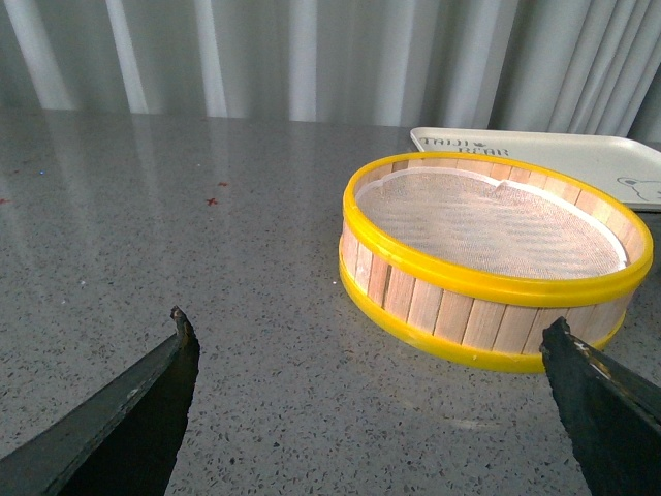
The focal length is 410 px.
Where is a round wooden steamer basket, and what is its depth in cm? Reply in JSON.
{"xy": [467, 315], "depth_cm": 24.2}
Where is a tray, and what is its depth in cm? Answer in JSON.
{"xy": [618, 165], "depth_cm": 62.5}
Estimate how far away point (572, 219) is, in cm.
36.0
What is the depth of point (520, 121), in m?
0.732
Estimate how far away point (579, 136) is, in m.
0.710
